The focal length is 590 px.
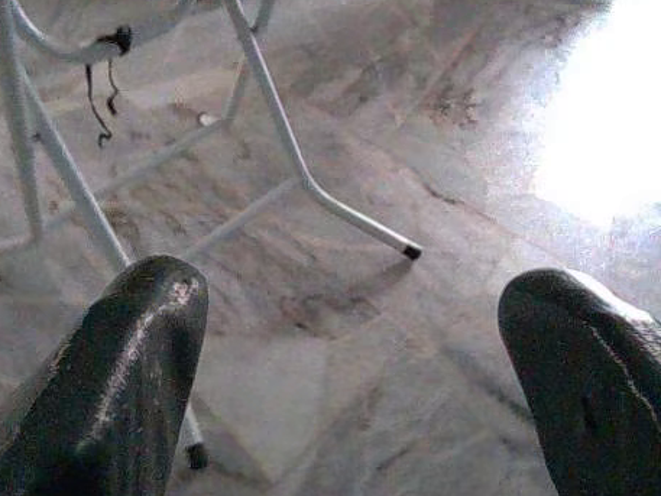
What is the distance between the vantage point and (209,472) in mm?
784

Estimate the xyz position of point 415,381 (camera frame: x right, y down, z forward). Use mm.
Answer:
(128, 200, 879)

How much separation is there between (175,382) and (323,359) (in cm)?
82.7

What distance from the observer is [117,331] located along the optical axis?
7.2cm

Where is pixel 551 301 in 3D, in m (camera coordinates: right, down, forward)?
(0.032, 0.008, 0.087)

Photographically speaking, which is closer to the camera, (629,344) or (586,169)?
(629,344)

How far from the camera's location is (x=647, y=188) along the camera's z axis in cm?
118.4

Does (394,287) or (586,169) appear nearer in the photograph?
(394,287)

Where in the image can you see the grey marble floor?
(431, 346)

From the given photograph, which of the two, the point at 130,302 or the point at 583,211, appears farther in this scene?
the point at 583,211

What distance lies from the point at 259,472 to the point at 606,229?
0.76m

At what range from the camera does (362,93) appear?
1.39 metres

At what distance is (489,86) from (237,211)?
2.357ft

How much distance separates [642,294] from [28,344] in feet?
3.29

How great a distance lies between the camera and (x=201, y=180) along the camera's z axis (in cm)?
116.5

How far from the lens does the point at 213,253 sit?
1.03 metres

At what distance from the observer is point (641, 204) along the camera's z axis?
1.15 meters

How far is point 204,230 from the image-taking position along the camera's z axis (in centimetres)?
107.3
